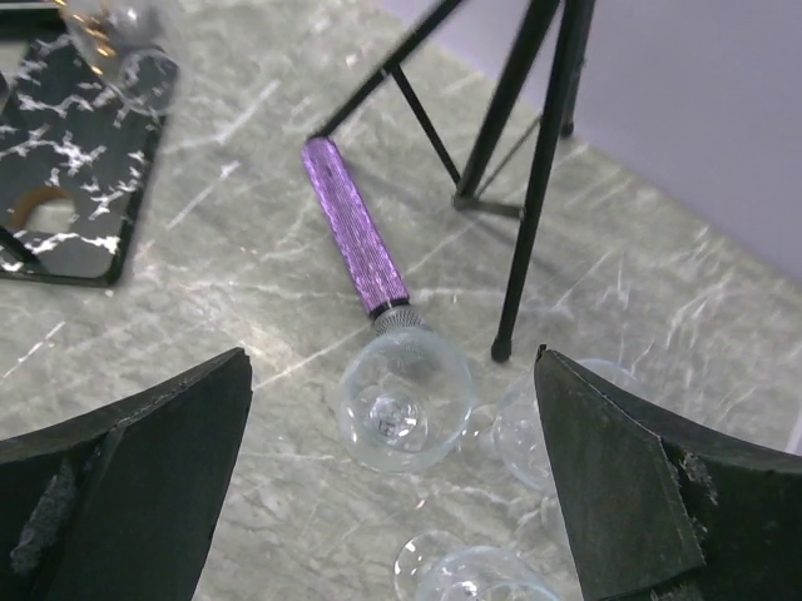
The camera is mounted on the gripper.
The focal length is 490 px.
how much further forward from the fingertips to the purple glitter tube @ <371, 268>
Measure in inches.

8.7 inches in the pointing direction.

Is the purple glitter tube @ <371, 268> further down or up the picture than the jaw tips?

In the picture, the purple glitter tube @ <371, 268> appears further up.

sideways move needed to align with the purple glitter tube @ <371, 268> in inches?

It's 1.2 inches left.

